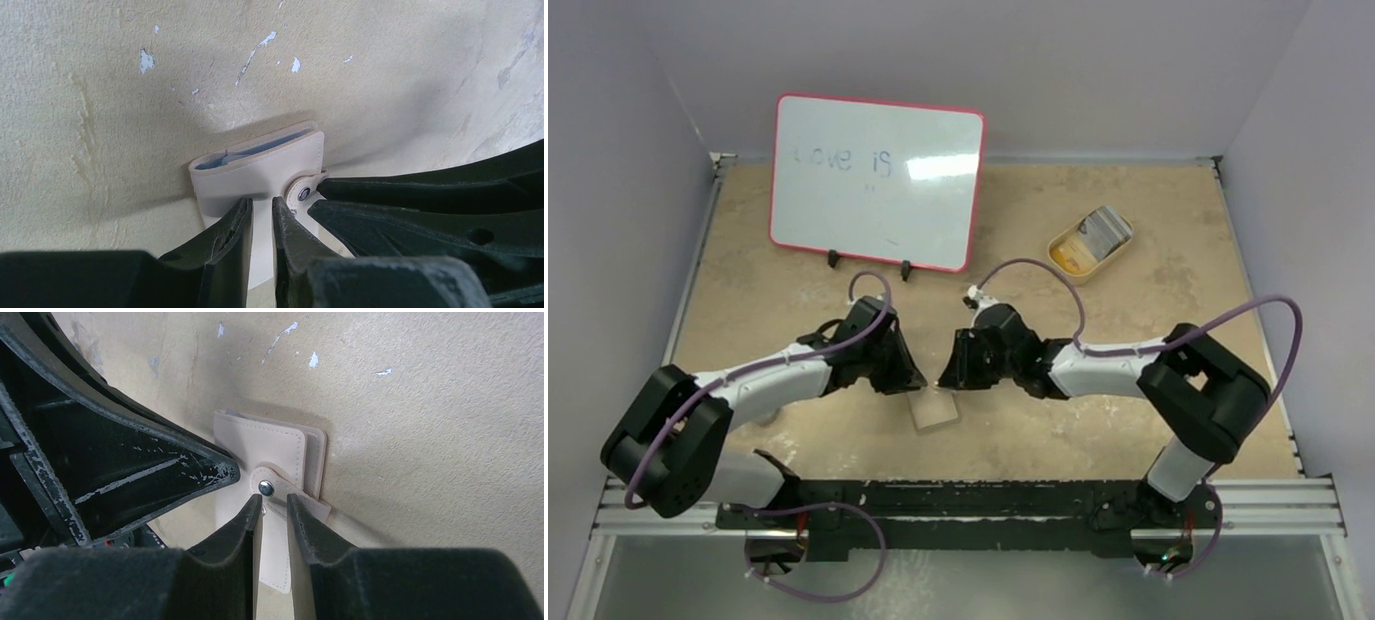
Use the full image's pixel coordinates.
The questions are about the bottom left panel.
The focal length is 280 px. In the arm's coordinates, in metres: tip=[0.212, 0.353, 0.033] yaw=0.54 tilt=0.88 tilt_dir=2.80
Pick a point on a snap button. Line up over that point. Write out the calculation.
Snap button: pixel (266, 486)
Going straight down, the gripper lands at: (282, 495)
Gap right in the image ≈ -0.010 m
Gap up in the image ≈ 0.003 m
Image right, in the arm's axes = (cos(yaw), sin(yaw)) = (cos(0.54), sin(0.54)) = (0.858, 0.514)
Image up, in the arm's axes = (-sin(yaw), cos(yaw)) = (-0.514, 0.858)
Move = gap right × image right + gap up × image up = -0.010 × (0.858, 0.514) + 0.003 × (-0.514, 0.858) = (-0.010, -0.003) m
Goal = tip + move = (0.212, 0.353) + (-0.010, -0.003) = (0.202, 0.350) m
Length of the move = √((-0.010)² + (-0.003)²) = 0.010 m
Lined up already (within 0.02 m)? 0.010 < 0.02, so yes
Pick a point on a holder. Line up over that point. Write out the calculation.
Holder: pixel (269, 440)
Going straight down, the gripper lands at: (282, 495)
Gap right in the image ≈ -0.009 m
Gap up in the image ≈ 0.029 m
Image right, in the arm's axes = (cos(yaw), sin(yaw)) = (cos(0.54), sin(0.54)) = (0.858, 0.514)
Image up, in the arm's axes = (-sin(yaw), cos(yaw)) = (-0.514, 0.858)
Move = gap right × image right + gap up × image up = -0.009 × (0.858, 0.514) + 0.029 × (-0.514, 0.858) = (-0.023, 0.020) m
Goal = tip + move = (0.212, 0.353) + (-0.023, 0.020) = (0.189, 0.373) m
Length of the move = √((-0.023)² + 0.020²) = 0.030 m
Lined up already (within 0.02 m)? 0.030 ≥ 0.02, so no
